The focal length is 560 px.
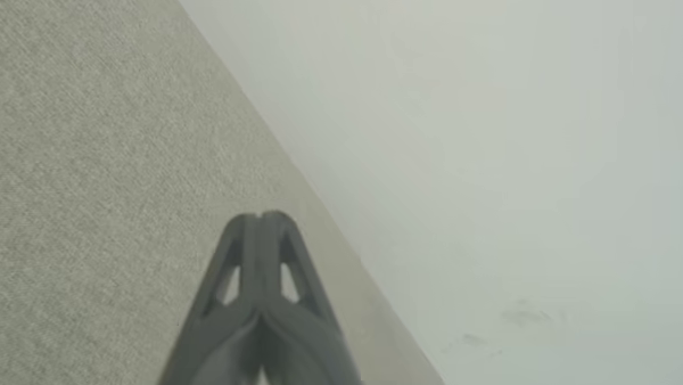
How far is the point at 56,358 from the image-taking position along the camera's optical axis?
0.19 m

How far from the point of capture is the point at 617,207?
0.79m

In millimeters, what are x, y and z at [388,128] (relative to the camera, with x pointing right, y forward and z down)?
(57, 704, -82)

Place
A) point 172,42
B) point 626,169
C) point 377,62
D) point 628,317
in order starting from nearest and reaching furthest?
point 172,42 < point 377,62 < point 626,169 < point 628,317

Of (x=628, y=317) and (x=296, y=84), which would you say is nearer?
(x=296, y=84)

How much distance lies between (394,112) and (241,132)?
33.5 cm

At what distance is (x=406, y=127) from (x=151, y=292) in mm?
507

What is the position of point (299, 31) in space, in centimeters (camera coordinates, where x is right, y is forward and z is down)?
(-4.8, 62.5, -18.3)

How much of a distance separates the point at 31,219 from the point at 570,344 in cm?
94.3

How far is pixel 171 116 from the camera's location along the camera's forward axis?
311 mm

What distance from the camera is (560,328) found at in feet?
3.08

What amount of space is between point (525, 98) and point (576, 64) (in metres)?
0.07

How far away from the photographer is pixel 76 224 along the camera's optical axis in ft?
0.70

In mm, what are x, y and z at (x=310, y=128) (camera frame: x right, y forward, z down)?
(-41, 702, -82)

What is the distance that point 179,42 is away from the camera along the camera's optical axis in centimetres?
35.7

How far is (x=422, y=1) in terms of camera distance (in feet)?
2.00

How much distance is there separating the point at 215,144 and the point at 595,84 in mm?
508

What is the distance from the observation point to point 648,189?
77.2cm

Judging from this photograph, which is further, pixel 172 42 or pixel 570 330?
pixel 570 330

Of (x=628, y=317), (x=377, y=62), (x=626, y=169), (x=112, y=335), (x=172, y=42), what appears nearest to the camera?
(x=112, y=335)

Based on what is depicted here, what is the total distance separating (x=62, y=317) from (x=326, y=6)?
49.2cm

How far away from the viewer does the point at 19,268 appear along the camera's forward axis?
0.18 meters

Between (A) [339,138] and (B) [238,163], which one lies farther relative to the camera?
(A) [339,138]
